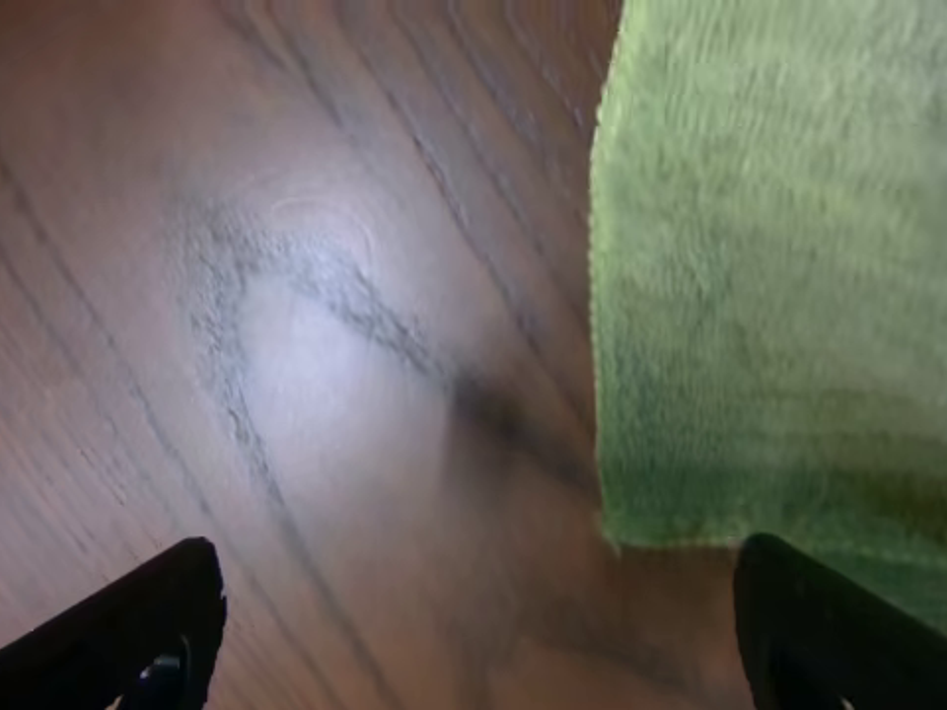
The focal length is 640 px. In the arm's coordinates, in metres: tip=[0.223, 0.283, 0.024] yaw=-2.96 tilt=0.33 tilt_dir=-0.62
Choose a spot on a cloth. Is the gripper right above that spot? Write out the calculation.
Cloth: pixel (851, 168)
Going straight down, the gripper lands at: (513, 490)
Gap right in the image ≈ 0.055 m
Gap up in the image ≈ 0.062 m
Image right, in the arm's axes = (cos(yaw), sin(yaw)) = (cos(-2.96), sin(-2.96)) = (-0.984, -0.181)
Image up, in the arm's axes = (-sin(yaw), cos(yaw)) = (0.181, -0.984)
Move = gap right * image right + gap up * image up = 0.055 * (-0.984, -0.181) + 0.062 * (0.181, -0.984) = (-0.043, -0.071) m
New position = tip + move = (0.223, 0.283) + (-0.043, -0.071) = (0.180, 0.212) m
Length of the move = sqrt((-0.043)^2 + (-0.071)^2) = 0.083 m
Lined up (within 0.02 m)? 0.083 >= 0.02, so no
